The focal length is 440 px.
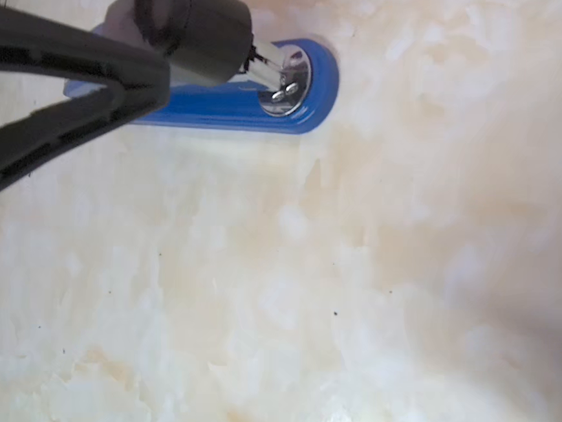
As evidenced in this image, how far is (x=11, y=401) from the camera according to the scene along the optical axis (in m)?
0.34

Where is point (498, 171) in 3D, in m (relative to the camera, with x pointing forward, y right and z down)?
(0.131, 0.072, -0.012)

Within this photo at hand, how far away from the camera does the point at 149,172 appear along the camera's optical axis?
260mm

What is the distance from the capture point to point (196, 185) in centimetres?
23.2

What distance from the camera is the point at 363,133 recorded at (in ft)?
0.55

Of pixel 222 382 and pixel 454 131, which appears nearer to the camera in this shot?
pixel 454 131

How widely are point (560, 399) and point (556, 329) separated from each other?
0.02 m

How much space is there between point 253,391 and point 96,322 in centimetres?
12.5

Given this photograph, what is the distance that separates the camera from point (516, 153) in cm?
12.8

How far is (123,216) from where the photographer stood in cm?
27.2

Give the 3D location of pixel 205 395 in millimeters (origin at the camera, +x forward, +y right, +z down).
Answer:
(213, -32, 81)

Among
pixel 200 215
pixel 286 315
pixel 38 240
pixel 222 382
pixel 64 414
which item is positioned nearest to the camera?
pixel 286 315

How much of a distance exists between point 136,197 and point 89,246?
0.166 ft

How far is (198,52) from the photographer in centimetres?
14.9

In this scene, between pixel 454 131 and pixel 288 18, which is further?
pixel 288 18

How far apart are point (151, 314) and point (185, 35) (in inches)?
5.83

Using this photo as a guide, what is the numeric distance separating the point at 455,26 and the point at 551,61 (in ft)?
0.12

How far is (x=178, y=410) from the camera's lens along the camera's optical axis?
224 millimetres

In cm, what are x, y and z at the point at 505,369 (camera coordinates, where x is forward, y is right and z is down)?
(12.4, 7.1, 4.7)

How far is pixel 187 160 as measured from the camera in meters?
0.24

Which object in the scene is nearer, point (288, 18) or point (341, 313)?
point (341, 313)

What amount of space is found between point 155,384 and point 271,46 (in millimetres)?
165

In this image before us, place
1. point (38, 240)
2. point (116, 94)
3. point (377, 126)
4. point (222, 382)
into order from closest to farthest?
point (116, 94), point (377, 126), point (222, 382), point (38, 240)
